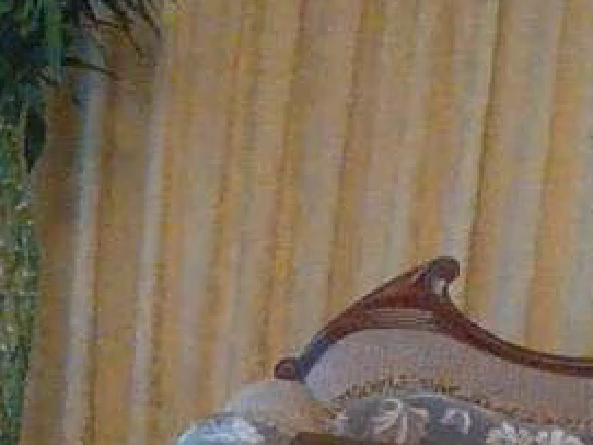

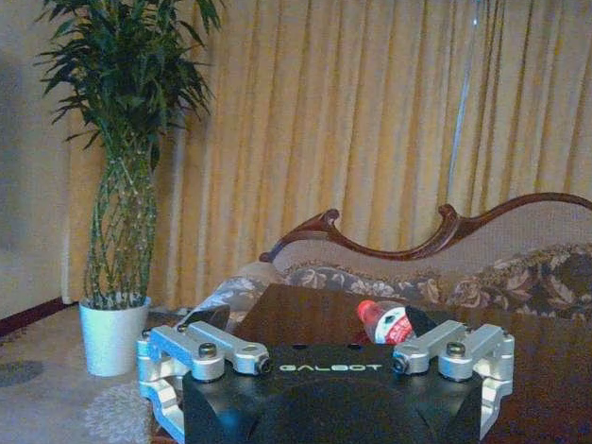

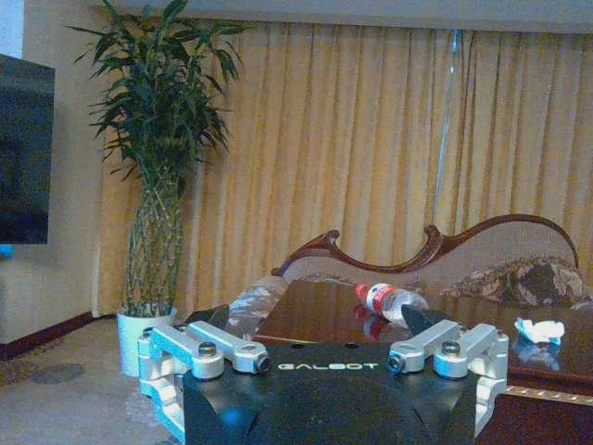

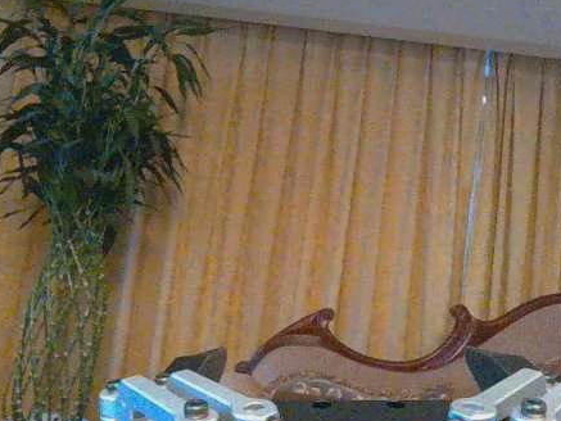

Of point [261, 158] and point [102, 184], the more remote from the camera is point [261, 158].
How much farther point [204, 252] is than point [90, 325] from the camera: 53 centimeters.
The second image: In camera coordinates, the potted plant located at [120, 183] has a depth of 176 centimeters.
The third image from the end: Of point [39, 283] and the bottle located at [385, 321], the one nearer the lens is the bottle located at [385, 321].
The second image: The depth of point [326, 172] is 233 centimeters.
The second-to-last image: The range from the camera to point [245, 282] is 269 centimeters.
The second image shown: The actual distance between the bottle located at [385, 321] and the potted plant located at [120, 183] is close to 164 centimeters.
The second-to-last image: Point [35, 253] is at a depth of 221 centimeters.
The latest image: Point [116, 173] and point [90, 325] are 64 centimeters apart.
